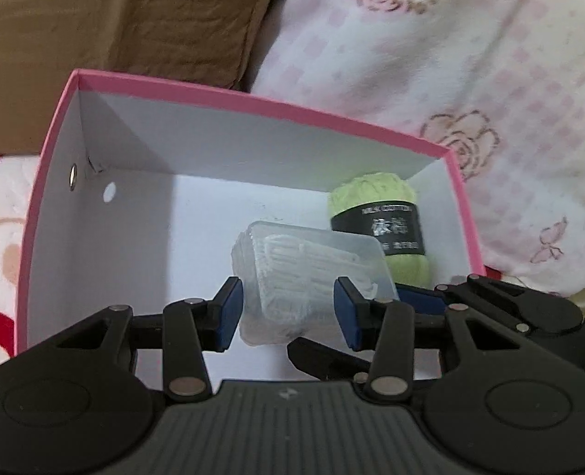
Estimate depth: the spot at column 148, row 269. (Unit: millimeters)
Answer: The depth is 235 mm.
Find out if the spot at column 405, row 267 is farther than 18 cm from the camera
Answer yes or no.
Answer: yes
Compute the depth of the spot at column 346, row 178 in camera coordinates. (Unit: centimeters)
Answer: Roughly 29.4 cm from the viewpoint.
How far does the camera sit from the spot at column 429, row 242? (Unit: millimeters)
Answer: Estimated at 279 mm.
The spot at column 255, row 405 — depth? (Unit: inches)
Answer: About 2.3 in from the camera.
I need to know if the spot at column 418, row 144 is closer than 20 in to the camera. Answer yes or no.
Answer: yes
